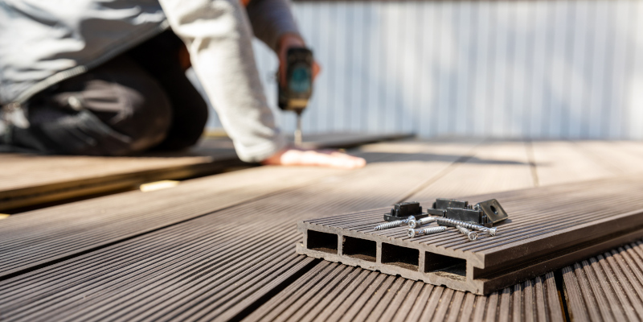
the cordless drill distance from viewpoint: 1.290 meters
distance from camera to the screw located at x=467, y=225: 0.596 meters
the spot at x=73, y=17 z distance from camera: 1.021 meters
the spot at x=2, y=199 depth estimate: 0.756 meters
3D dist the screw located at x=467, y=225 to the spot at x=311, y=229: 0.135 meters
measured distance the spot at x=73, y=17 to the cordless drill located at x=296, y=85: 0.426 meters
